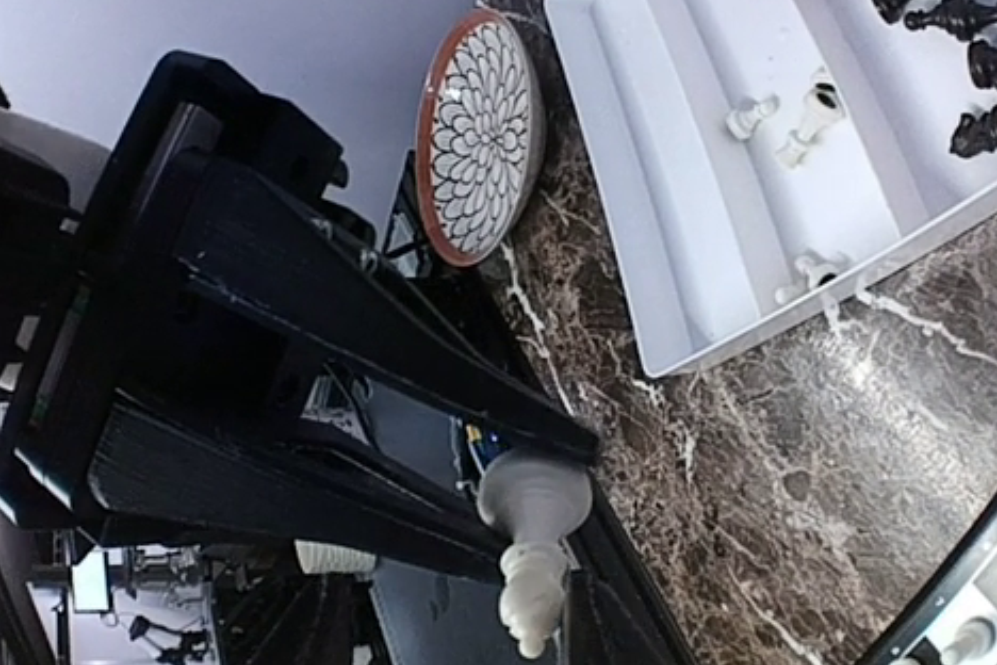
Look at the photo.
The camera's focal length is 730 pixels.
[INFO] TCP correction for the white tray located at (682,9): Right 0.129 meters, then up 0.041 meters.
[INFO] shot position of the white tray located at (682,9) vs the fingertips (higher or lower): Higher.
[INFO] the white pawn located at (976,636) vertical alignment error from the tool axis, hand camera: Down 0.125 meters.
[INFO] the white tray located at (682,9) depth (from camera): 0.387 meters.
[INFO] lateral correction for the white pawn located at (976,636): Right.
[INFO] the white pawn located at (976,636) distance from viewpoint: 0.192 meters.
